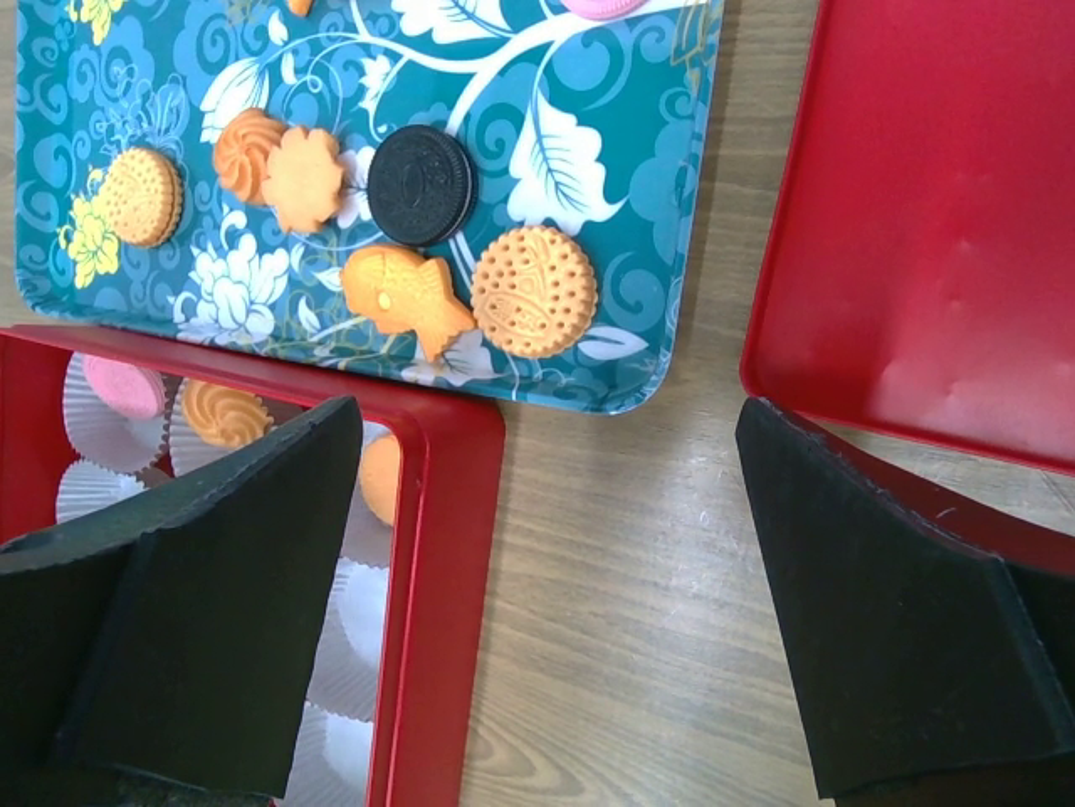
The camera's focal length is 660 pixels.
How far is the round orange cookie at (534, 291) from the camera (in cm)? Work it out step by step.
Real size ≈ 4.6 cm
Opposite edges: (534, 227), (534, 357)
Size in the image = 357 − 227 = 130 px
Distance from the camera = focal length × real size / size in the image = 660 × 4.6 / 130 = 23.4 cm
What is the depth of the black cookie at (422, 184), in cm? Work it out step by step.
Real size ≈ 4.6 cm
Opposite edges: (422, 126), (422, 246)
Size in the image = 246 − 126 = 120 px
Distance from the camera = focal length × real size / size in the image = 660 × 4.6 / 120 = 25.3 cm
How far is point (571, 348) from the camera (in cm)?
24.5
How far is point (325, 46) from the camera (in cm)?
28.1
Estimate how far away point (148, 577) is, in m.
0.08
